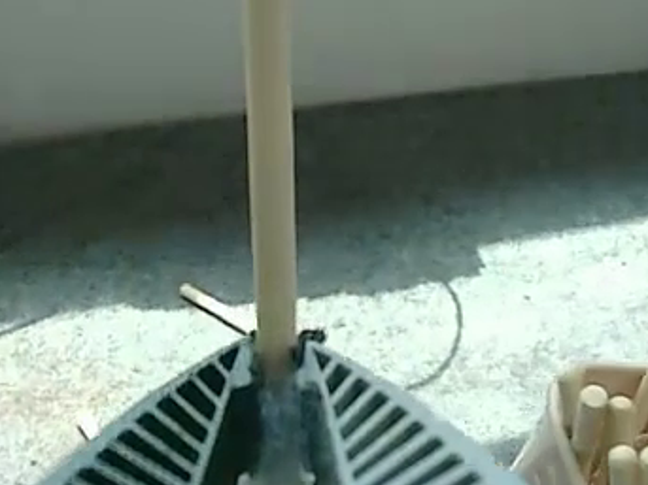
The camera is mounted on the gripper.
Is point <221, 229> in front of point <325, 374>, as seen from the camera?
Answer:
No
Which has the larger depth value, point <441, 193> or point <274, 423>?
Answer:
Farther: point <441, 193>
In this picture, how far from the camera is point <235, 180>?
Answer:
The camera is 48.8 centimeters from point <235, 180>.
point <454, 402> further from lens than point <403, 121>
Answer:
No
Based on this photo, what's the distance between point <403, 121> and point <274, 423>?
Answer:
Approximately 41.9 centimeters.
